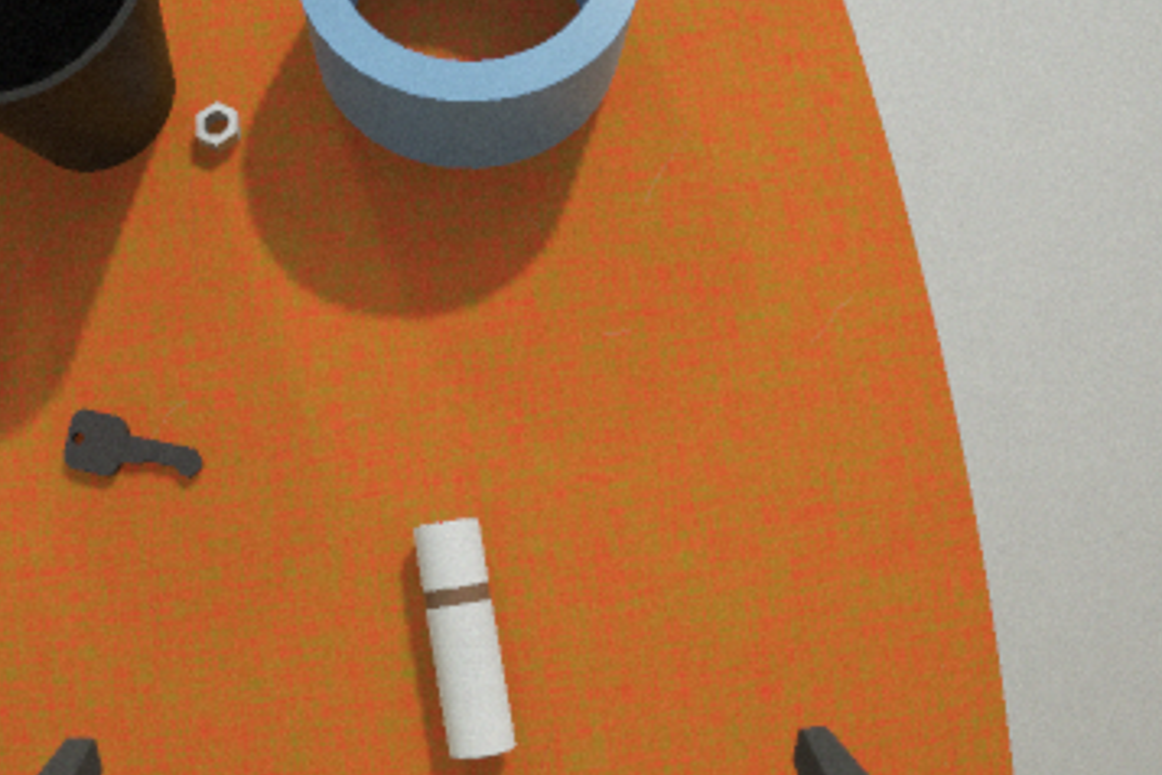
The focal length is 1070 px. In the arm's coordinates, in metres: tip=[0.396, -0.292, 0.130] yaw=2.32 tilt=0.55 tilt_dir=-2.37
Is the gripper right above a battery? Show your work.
Battery: pixel (463, 639)
Spot straight below the gripper: (454, 670)
Gap right in the picture: about 0.003 m
Gap up in the picture: about 0.009 m
Picture right, in the arm's axes = (cos(yaw), sin(yaw)) = (cos(2.32), sin(2.32)) = (-0.681, 0.732)
Picture up, in the arm's axes = (-sin(yaw), cos(yaw)) = (-0.732, -0.681)
Move = gap right * picture right + gap up * picture up = 0.003 * (-0.681, 0.732) + 0.009 * (-0.732, -0.681) = (-0.009, -0.004) m
New position = tip + move = (0.396, -0.292) + (-0.009, -0.004) = (0.387, -0.296) m
Distance to move = sqrt((-0.009)^2 + (-0.004)^2) = 0.010 m
Lined up (within 0.02 m)? 0.010 < 0.02, so yes
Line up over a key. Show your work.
Key: pixel (122, 447)
Spot straight below the gripper: (454, 670)
Gap right in the picture: about -0.097 m
Gap up in the picture: about 0.063 m
Picture right, in the arm's axes = (cos(yaw), sin(yaw)) = (cos(2.32), sin(2.32)) = (-0.681, 0.732)
Picture up, in the arm's axes = (-sin(yaw), cos(yaw)) = (-0.732, -0.681)
Move = gap right * picture right + gap up * picture up = -0.097 * (-0.681, 0.732) + 0.063 * (-0.732, -0.681) = (0.020, -0.114) m
New position = tip + move = (0.396, -0.292) + (0.020, -0.114) = (0.416, -0.406) m
Distance to move = sqrt(0.020^2 + (-0.114)^2) = 0.116 m
Lined up before moving (within 0.02 m)? 0.116 >= 0.02, so no
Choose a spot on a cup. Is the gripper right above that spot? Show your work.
Cup: pixel (40, 11)
Spot straight below the gripper: (454, 670)
Gap right in the picture: about -0.130 m
Gap up in the picture: about 0.201 m
Picture right, in the arm's axes = (cos(yaw), sin(yaw)) = (cos(2.32), sin(2.32)) = (-0.681, 0.732)
Picture up, in the arm's axes = (-sin(yaw), cos(yaw)) = (-0.732, -0.681)
Move = gap right * picture right + gap up * picture up = -0.130 * (-0.681, 0.732) + 0.201 * (-0.732, -0.681) = (-0.059, -0.232) m
New position = tip + move = (0.396, -0.292) + (-0.059, -0.232) = (0.337, -0.524) m
Distance to move = sqrt((-0.059)^2 + (-0.232)^2) = 0.239 m
Lined up (within 0.02 m)? 0.239 >= 0.02, so no
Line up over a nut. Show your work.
Nut: pixel (209, 118)
Spot straight below the gripper: (454, 670)
Gap right in the picture: about -0.075 m
Gap up in the picture: about 0.168 m
Picture right, in the arm's axes = (cos(yaw), sin(yaw)) = (cos(2.32), sin(2.32)) = (-0.681, 0.732)
Picture up, in the arm's axes = (-sin(yaw), cos(yaw)) = (-0.732, -0.681)
Move = gap right * picture right + gap up * picture up = -0.075 * (-0.681, 0.732) + 0.168 * (-0.732, -0.681) = (-0.072, -0.169) m
New position = tip + move = (0.396, -0.292) + (-0.072, -0.169) = (0.324, -0.461) m
Distance to move = sqrt((-0.072)^2 + (-0.169)^2) = 0.184 m
Lined up before moving (within 0.02 m)? 0.184 >= 0.02, so no
